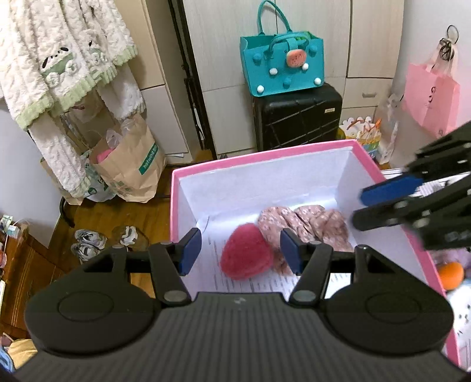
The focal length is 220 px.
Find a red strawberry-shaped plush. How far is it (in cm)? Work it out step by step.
Position in the image: (247, 255)
Edges: (220, 267), (265, 240)
Size in pixels = √((265 − 220)² + (267 − 240)²) = 52 px
Real size ≈ 5.7 cm
Depth = focal length × real size / size in pixels = 220 × 5.7 / 52 = 24.1 cm
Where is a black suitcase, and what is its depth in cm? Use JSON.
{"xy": [301, 117], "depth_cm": 79.2}
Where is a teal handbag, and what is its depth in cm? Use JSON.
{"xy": [283, 63], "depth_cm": 67.1}
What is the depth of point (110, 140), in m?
0.858
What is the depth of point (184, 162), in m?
1.327
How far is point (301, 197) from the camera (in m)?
0.283
